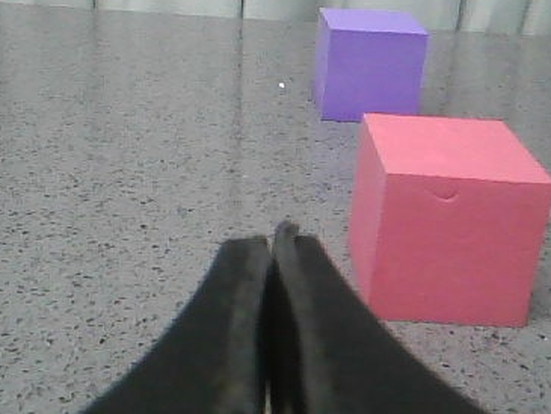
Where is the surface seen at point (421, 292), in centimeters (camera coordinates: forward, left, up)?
(28.3, -5.4, -3.1)

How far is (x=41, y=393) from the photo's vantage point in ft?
0.784

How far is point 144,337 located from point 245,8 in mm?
475

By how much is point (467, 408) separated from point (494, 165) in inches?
8.46

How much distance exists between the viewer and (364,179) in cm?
29.9

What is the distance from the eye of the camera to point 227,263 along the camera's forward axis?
10.4cm

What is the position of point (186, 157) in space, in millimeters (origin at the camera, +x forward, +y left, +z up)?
(401, 48, 26)

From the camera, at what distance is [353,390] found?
0.073 metres

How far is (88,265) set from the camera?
30.4 centimetres

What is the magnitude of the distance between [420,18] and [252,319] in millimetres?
638

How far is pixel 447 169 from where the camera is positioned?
0.265 m

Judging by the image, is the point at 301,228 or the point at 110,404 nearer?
the point at 110,404

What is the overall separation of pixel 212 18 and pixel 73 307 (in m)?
0.454

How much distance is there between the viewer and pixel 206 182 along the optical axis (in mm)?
378

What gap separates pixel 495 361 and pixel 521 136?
0.235 m

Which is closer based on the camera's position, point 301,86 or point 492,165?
point 492,165

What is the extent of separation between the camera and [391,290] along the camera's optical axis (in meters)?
0.283

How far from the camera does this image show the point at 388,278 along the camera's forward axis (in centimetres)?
28.1

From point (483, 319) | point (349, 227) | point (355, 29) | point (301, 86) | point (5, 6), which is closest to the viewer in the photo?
point (483, 319)

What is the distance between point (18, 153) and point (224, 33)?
291mm

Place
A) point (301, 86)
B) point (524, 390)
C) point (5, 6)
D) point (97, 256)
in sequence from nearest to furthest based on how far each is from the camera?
point (524, 390)
point (97, 256)
point (301, 86)
point (5, 6)

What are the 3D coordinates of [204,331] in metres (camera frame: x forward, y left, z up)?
(0.086, 0.008, -0.014)
